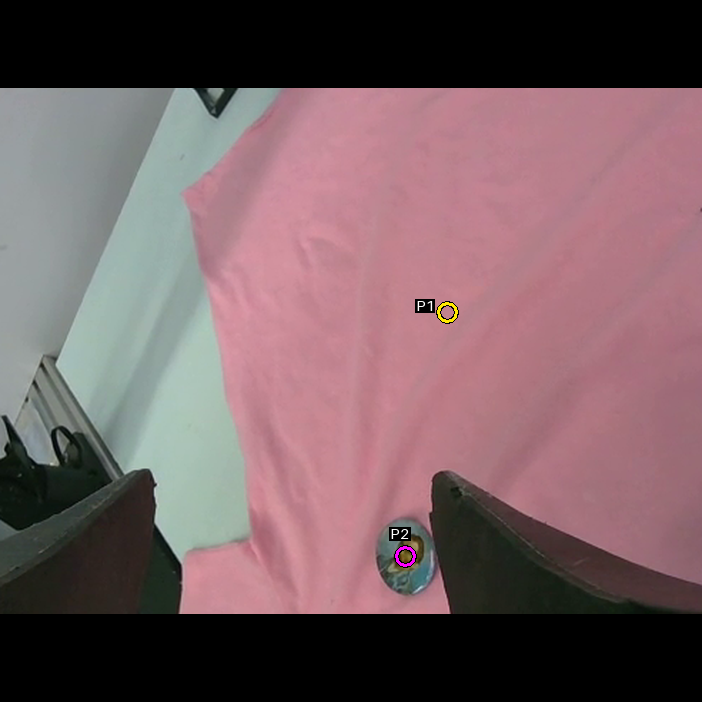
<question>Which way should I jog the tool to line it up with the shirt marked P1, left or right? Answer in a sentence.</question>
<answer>In this image, the shirt marked P1 sits on the gripper's right.</answer>
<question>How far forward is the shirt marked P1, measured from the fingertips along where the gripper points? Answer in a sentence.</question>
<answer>In the gripper's forward direction, the gap from the tips to the shirt marked P1 measures 7.2 inches.</answer>
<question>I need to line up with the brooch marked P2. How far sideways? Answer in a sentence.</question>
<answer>The arm's lateral step to align the jaws with the brooch marked P2 is 2.5 inches to the right.</answer>
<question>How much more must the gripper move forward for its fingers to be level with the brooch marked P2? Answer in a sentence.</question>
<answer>Along the gripper's pointing direction, the brooch marked P2 lies ahead of the fingertips by 2.3 inches.</answer>
